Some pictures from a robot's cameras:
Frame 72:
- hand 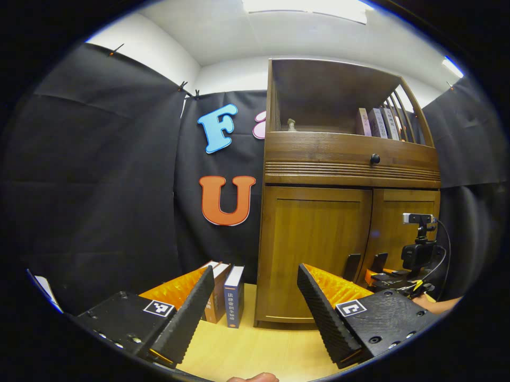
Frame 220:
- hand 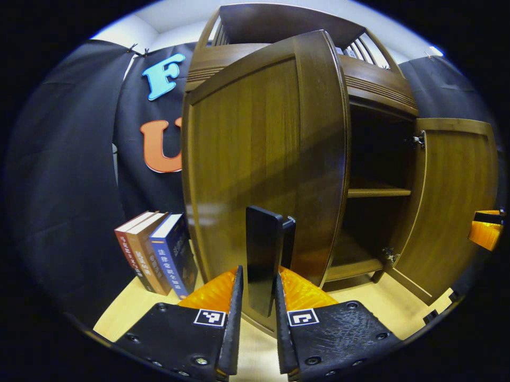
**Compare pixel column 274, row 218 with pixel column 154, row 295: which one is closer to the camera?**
Pixel column 274, row 218

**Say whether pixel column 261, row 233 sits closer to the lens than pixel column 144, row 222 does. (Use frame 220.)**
Yes

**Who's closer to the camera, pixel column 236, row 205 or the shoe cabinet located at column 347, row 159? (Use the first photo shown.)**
The shoe cabinet located at column 347, row 159

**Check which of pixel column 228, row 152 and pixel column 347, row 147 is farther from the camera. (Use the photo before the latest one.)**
Pixel column 228, row 152

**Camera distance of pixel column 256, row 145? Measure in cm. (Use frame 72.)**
86.5 centimetres

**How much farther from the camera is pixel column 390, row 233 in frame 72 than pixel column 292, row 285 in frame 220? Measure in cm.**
22.9 centimetres

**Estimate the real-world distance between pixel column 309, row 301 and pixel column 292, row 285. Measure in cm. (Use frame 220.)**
2.1 centimetres

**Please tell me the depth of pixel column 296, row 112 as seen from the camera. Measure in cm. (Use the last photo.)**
9.9 centimetres

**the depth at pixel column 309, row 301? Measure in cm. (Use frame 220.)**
7.2 centimetres

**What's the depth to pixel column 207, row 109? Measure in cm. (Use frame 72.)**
91.1 centimetres

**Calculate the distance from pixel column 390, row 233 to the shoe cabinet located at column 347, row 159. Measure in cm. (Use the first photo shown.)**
24.7 centimetres

